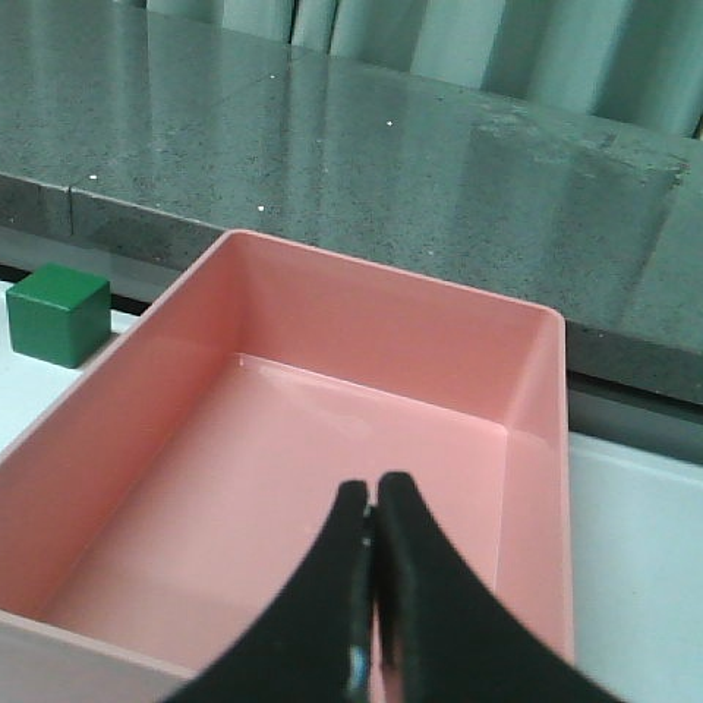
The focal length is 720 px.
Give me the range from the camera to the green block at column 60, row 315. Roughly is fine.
49 centimetres
